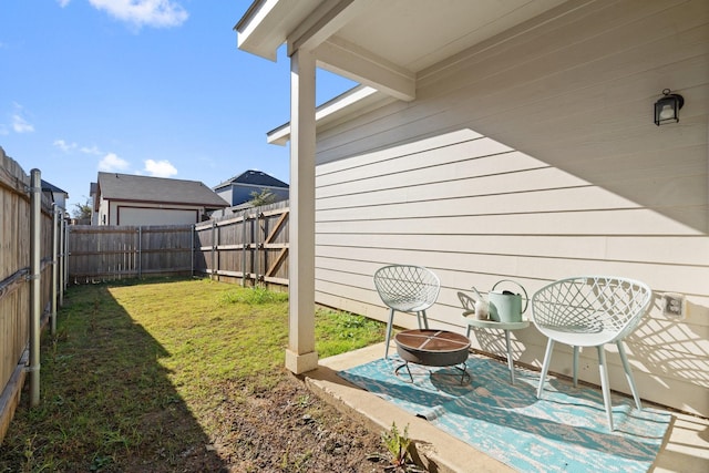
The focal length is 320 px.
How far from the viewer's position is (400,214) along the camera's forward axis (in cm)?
404

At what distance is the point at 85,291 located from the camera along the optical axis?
7.18 metres

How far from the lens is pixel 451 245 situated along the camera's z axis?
3432 millimetres

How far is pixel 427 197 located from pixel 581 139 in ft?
5.01

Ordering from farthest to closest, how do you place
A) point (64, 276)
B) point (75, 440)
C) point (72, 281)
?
point (72, 281) > point (64, 276) > point (75, 440)

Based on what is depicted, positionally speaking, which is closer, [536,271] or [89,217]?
[536,271]

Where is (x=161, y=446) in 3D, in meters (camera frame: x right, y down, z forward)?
(-1.09, 1.19, 1.83)

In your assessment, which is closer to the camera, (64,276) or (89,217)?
(64,276)

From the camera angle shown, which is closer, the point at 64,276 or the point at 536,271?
the point at 536,271

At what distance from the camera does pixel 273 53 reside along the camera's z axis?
292 centimetres

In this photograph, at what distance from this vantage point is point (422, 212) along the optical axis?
3738 mm

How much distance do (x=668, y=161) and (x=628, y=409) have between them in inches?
64.7

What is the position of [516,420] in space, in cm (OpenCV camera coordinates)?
(98, 111, 195)

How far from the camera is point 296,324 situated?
105 inches

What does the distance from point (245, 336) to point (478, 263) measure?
9.11 feet

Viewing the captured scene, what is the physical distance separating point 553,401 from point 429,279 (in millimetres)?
1572

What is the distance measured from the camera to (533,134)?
280 cm

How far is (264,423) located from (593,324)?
241 centimetres

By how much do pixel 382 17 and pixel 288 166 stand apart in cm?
151

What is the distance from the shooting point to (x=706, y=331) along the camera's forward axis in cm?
202

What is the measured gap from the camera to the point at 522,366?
2857 mm

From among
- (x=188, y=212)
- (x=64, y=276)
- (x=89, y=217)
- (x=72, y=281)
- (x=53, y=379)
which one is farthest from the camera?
(x=89, y=217)

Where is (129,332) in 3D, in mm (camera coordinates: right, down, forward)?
(-2802, 1198, 4035)
